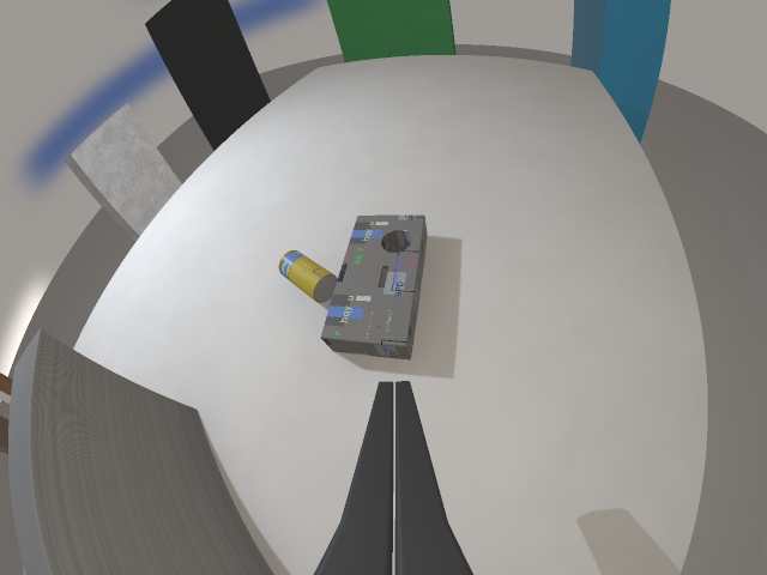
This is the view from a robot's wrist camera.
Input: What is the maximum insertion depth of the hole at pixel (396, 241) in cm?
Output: 2
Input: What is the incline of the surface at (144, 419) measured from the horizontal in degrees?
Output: 90
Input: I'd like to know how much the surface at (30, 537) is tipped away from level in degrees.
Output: 0
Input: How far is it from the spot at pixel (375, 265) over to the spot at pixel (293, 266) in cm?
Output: 7
